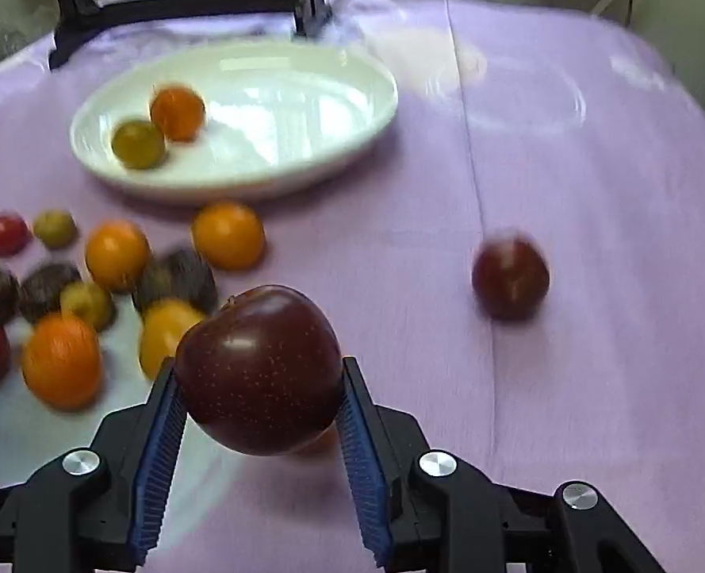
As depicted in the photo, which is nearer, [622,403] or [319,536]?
[319,536]

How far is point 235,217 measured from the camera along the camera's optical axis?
0.829ft

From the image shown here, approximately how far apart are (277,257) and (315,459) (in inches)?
4.79

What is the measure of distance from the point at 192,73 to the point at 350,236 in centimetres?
26.8

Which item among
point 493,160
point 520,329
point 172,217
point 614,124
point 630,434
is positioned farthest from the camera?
point 614,124

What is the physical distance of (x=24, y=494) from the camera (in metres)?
0.059

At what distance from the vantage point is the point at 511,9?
0.554m

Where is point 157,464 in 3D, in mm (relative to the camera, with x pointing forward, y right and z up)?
(80, -34, -33)

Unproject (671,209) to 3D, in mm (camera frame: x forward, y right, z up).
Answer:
(296, 234, 49)

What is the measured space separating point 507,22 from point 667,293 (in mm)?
426

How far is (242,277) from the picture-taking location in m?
0.261

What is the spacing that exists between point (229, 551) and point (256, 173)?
194 mm

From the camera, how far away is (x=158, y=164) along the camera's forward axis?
0.326 meters

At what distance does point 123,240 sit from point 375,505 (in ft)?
0.698

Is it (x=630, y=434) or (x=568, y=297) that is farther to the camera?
(x=568, y=297)

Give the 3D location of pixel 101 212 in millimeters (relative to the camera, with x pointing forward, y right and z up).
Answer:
(297, -168, 49)

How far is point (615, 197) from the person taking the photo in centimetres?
30.4

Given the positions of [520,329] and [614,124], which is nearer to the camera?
[520,329]

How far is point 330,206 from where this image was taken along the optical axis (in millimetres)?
303

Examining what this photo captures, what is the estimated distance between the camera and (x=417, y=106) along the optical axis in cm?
38.8

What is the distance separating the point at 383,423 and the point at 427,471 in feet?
0.058

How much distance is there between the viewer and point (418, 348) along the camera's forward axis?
23.1cm

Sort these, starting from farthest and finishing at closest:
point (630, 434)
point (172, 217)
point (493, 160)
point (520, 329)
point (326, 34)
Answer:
point (326, 34) > point (493, 160) > point (172, 217) > point (520, 329) > point (630, 434)
